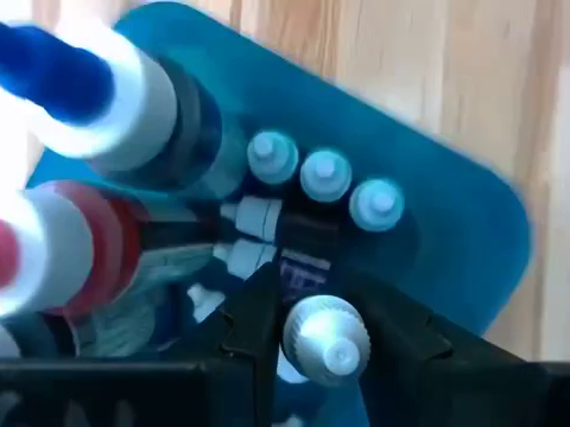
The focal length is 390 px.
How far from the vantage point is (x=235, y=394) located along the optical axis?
0.130 ft

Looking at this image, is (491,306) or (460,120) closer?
(491,306)

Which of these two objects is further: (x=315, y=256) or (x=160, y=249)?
(x=315, y=256)

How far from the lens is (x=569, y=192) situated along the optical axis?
0.493ft

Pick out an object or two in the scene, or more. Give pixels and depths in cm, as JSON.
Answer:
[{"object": "white cap", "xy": [320, 319], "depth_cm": 7.4}]

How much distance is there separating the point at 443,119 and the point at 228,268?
107mm

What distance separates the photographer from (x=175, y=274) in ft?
0.448

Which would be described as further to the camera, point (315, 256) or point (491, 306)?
point (315, 256)

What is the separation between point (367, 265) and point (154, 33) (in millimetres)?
102

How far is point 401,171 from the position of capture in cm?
10.9

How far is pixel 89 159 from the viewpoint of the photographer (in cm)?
7.7

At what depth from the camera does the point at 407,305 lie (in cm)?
7.9

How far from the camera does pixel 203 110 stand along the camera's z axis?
0.095 meters

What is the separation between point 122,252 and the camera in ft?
0.310

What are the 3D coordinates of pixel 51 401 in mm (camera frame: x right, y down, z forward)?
(-21, 17, 34)

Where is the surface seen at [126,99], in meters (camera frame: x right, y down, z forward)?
(-0.030, -0.022, 0.073)

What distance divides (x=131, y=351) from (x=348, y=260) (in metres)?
0.084

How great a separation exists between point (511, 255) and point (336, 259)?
63mm
